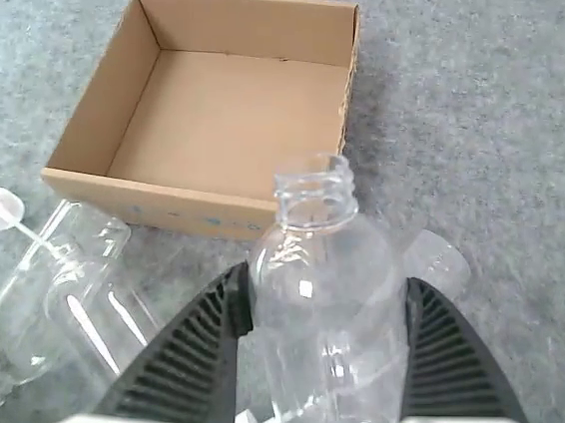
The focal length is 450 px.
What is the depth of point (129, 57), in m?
0.394
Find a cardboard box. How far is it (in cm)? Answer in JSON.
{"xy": [214, 86], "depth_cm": 41.5}
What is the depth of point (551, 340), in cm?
30.3
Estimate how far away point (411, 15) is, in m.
0.459
